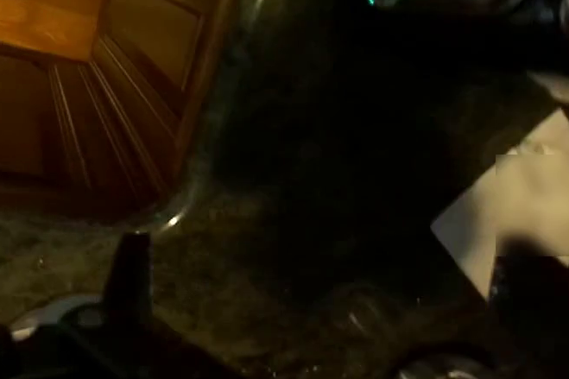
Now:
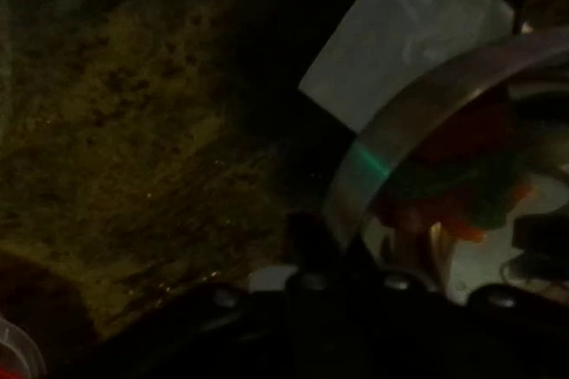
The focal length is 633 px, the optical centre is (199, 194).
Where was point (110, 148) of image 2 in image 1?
[267, 247]
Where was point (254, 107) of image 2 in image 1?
[389, 235]
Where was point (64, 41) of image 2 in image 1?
[261, 153]
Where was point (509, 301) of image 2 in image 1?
on the gripper
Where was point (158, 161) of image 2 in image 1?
[300, 265]
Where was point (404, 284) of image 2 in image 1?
on the gripper
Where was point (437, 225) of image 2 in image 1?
moved
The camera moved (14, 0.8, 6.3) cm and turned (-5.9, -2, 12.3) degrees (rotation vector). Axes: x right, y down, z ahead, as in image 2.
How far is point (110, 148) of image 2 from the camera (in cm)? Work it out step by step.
In image 1: (267, 247)
Lens distortion: small
Without the rotation = (267, 247) rotated by (5.9, 2, -12.3) degrees = (292, 164)
Disparity in x = 292 - 110 = 182 px
Pixels from centre = 292 - 199 = 93 px
Depth = (focal length * move right - pixels from centre * move ahead) / disparity = (633 * 14 - 93 * 6.3) / 182 = (8862 - 585.9) / 182 = 8276.1 / 182 = 45.5 cm
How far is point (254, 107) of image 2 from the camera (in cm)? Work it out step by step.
In image 1: (389, 235)
Lens distortion: small
Without the rotation = (389, 235) rotated by (5.9, 2, -12.3) degrees = (411, 126)
Disparity in x = 411 - 254 = 157 px
Pixels from centre = 411 - 199 = 212 px
Depth = (focal length * move right - pixels from centre * move ahead) / disparity = (633 * 14 - 212 * 6.3) / 157 = (8862 - 1335.6) / 157 = 7526.4 / 157 = 47.9 cm
